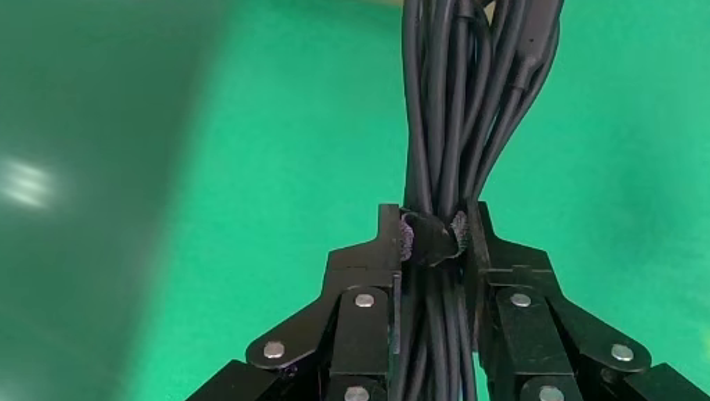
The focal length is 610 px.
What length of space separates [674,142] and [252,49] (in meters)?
0.24

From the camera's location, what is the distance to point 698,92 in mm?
279

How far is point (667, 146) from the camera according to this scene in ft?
0.94

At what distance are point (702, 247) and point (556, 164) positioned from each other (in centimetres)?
8.1

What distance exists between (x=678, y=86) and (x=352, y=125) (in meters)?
0.17

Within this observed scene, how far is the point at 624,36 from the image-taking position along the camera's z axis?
0.29 meters

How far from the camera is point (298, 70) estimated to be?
0.36m

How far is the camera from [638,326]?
29.1 cm

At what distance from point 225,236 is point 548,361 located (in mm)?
298

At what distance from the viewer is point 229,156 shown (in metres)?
0.38

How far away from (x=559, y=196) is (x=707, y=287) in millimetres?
83

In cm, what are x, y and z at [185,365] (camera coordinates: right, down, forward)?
(-10.6, 10.5, 38.8)

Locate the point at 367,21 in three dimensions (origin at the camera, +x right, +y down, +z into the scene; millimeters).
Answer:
(8, -99, 337)

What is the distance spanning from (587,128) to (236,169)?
20.3 cm

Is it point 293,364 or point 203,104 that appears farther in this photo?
point 203,104

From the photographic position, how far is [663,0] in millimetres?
286

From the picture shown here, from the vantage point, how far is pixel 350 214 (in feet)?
1.12

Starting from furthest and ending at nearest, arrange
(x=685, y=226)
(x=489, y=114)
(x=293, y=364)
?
(x=685, y=226) → (x=489, y=114) → (x=293, y=364)

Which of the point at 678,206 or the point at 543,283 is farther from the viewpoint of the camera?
the point at 678,206

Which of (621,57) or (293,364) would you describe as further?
(621,57)

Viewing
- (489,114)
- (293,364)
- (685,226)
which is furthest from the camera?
(685,226)

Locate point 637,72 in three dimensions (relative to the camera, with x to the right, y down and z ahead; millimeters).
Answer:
(140, -64, 291)

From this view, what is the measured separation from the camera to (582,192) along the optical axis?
11.96 inches
